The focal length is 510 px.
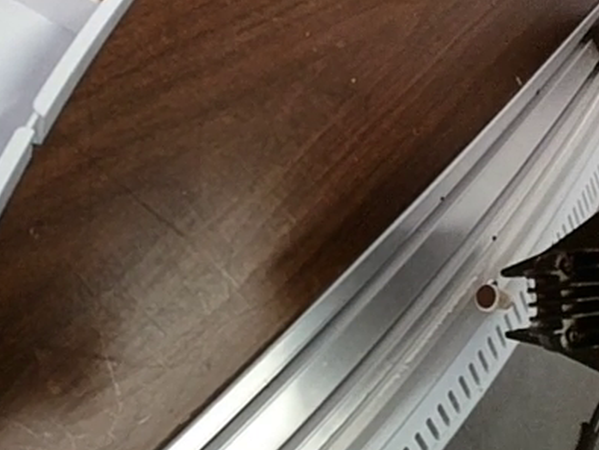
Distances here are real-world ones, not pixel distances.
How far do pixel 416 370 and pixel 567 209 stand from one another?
0.642ft

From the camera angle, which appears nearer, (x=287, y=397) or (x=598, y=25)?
(x=287, y=397)

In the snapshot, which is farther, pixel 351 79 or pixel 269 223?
pixel 351 79

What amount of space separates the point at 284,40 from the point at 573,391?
33.7 cm

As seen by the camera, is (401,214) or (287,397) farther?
(401,214)

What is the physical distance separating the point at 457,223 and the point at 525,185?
0.264ft

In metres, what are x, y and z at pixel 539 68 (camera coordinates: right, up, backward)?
(0.186, 0.123, -0.357)

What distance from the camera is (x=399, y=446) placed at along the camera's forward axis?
25.6 centimetres

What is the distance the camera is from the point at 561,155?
1.185 feet

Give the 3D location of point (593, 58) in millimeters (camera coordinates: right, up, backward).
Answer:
(279, 163, -417)

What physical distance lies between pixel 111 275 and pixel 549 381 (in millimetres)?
312

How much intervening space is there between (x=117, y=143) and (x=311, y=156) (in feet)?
0.298

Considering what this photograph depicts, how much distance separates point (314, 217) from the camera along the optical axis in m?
0.239

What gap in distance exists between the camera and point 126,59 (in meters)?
0.196

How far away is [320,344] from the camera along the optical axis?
0.236m

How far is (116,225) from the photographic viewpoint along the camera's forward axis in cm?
19.1

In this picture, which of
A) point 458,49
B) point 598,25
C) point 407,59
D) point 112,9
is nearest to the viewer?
point 112,9

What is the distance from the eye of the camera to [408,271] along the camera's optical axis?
0.267 m

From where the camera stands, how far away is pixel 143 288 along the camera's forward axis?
19.4 cm

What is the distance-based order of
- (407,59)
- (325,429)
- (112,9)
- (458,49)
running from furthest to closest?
1. (458,49)
2. (407,59)
3. (325,429)
4. (112,9)

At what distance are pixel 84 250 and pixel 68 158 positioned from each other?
36 millimetres

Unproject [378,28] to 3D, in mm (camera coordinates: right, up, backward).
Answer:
(44, 110, -271)

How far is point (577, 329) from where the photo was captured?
15.5 centimetres
